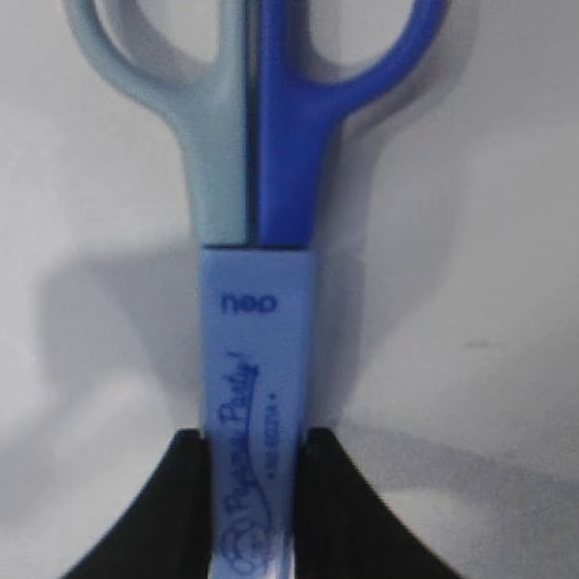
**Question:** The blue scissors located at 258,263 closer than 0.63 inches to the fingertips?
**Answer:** no

